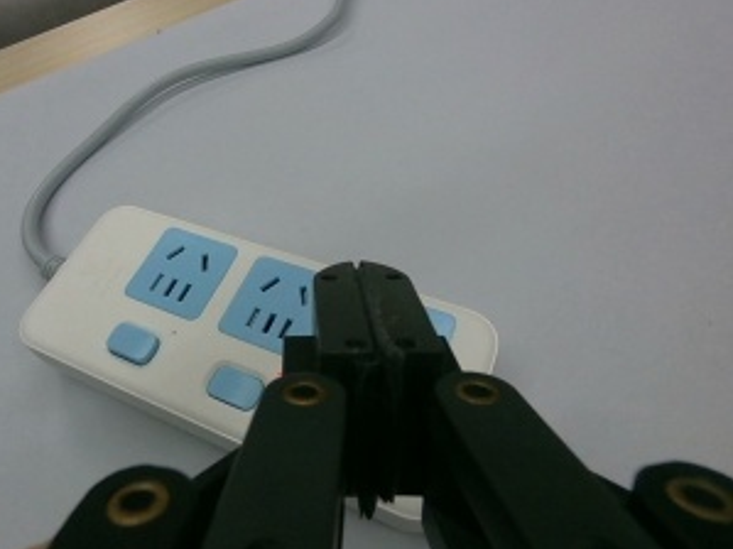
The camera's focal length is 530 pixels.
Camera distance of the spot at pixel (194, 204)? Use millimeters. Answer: 252 mm
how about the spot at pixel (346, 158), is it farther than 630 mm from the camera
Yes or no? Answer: no
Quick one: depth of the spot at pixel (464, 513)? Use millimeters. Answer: 67 mm
